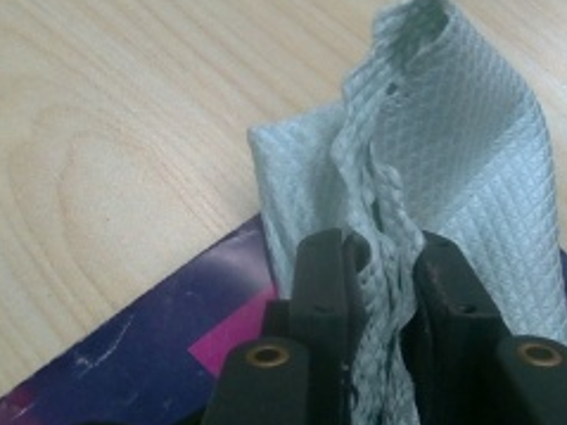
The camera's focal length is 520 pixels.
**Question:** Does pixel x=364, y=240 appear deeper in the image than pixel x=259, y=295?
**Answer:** no

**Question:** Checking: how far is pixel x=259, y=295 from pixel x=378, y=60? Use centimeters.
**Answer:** 5.7 cm

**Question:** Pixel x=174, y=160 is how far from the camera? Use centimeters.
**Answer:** 14.0 cm

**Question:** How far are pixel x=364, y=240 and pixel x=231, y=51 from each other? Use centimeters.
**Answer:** 8.8 cm

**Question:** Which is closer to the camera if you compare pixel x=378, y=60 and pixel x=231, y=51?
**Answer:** pixel x=378, y=60

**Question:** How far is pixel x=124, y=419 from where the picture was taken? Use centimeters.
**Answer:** 10.3 cm

